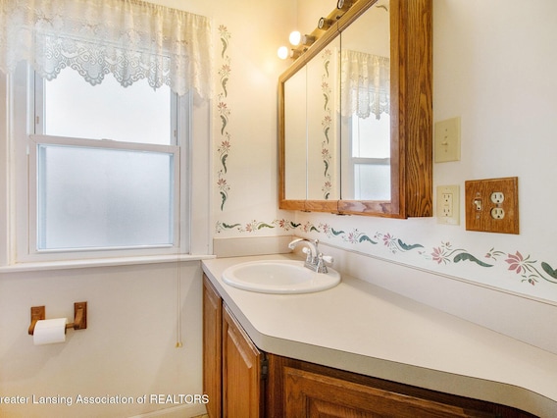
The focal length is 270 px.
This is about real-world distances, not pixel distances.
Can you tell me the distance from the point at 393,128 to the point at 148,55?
127cm

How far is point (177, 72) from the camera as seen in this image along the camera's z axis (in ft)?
4.64

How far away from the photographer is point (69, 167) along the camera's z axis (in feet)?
4.45

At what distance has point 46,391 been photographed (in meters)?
1.25

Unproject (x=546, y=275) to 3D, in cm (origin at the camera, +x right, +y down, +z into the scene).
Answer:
(63, 16, 64)

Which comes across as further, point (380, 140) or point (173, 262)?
point (173, 262)

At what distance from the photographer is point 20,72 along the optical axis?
1.24 m

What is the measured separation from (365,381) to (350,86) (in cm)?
103

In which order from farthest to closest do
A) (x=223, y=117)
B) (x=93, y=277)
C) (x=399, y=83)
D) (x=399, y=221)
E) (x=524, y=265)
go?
(x=223, y=117)
(x=93, y=277)
(x=399, y=221)
(x=399, y=83)
(x=524, y=265)

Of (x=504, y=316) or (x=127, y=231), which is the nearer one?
(x=504, y=316)

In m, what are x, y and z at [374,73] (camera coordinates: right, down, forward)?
(0.35, -0.49, 0.98)

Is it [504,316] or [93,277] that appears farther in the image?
[93,277]

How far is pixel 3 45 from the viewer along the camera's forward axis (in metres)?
1.14

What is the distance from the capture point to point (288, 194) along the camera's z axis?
1.60 metres

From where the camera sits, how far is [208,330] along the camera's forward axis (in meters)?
1.36

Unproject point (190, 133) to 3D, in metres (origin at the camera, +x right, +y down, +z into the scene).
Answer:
(-0.50, -0.43, 1.52)

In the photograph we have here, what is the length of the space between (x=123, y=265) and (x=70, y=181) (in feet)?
1.67

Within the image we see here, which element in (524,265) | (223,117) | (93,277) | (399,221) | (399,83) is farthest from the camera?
(223,117)

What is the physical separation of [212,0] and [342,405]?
1966 millimetres

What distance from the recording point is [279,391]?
0.70 m

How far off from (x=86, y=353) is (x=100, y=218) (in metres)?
0.67

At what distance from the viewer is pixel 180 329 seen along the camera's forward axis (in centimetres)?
148

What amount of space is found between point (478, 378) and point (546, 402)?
0.10m
